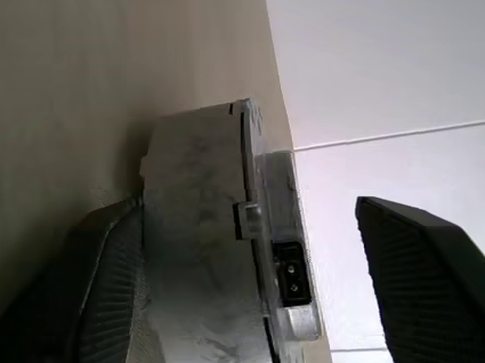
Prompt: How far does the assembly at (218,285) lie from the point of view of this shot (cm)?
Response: It's about 10.0cm away.

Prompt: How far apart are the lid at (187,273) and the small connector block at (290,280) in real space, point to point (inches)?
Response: Roughly 1.0in in a straight line.

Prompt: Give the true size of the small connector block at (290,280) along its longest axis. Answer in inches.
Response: Approximately 0.6in.

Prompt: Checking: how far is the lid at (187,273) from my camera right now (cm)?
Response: Roughly 10.2cm from the viewpoint.

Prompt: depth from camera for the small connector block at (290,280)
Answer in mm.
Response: The depth is 106mm.

